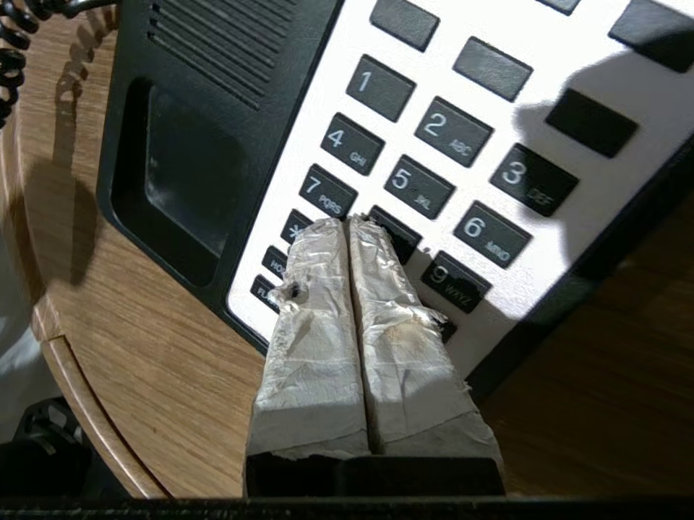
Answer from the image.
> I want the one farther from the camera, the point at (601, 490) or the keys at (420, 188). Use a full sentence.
Looking at the point at (601, 490) and the keys at (420, 188), the one further back is the point at (601, 490).
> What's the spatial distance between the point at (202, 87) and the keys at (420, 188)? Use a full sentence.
The real-world distance between the point at (202, 87) and the keys at (420, 188) is approximately 7.0 cm.
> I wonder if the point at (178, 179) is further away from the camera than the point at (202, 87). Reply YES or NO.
YES
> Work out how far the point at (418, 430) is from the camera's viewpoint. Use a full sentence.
In camera coordinates, the point at (418, 430) has a depth of 7.1 cm.
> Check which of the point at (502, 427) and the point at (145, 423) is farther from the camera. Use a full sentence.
Of the point at (502, 427) and the point at (145, 423), the camera is farther from the point at (145, 423).
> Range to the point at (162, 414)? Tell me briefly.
The point at (162, 414) is at a depth of 22.7 cm.
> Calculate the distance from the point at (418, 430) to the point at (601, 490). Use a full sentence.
The straight-line distance between the point at (418, 430) and the point at (601, 490) is 11.6 cm.
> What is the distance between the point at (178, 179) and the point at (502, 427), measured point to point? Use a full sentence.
The 3D distance between the point at (178, 179) and the point at (502, 427) comes to 13.9 cm.
